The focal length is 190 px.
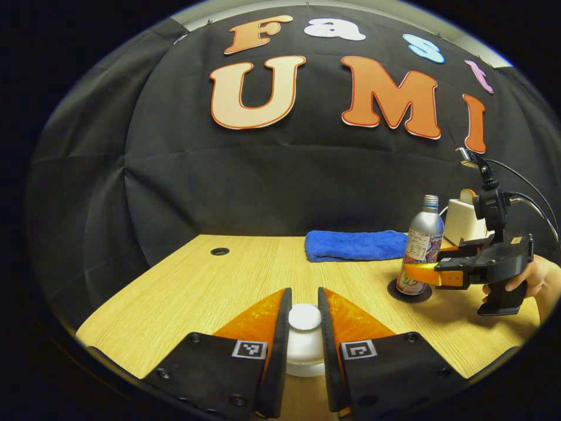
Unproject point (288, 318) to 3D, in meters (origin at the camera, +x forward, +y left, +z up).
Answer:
(0.103, -0.003, -0.079)

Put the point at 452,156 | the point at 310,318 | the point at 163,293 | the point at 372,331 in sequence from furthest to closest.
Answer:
1. the point at 452,156
2. the point at 163,293
3. the point at 310,318
4. the point at 372,331

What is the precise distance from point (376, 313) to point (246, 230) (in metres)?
0.495

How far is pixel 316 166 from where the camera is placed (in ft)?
1.753

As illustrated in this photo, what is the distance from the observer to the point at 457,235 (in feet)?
1.303

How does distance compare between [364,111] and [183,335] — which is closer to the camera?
[183,335]

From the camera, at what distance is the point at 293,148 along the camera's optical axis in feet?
1.724

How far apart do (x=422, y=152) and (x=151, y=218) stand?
965 millimetres

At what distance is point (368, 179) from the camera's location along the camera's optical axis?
0.518 m

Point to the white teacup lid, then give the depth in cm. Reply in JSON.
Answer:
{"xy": [305, 319], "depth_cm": 10.1}

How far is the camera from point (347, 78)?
0.407m

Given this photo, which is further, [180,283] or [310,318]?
[180,283]

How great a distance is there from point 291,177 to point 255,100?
30.8 centimetres

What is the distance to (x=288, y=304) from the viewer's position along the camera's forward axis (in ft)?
0.393

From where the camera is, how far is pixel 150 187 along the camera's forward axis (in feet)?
1.791

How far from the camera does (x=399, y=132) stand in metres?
0.438

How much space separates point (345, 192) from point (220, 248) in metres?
0.429

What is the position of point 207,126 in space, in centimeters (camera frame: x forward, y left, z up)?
(51.1, 24.1, 30.4)
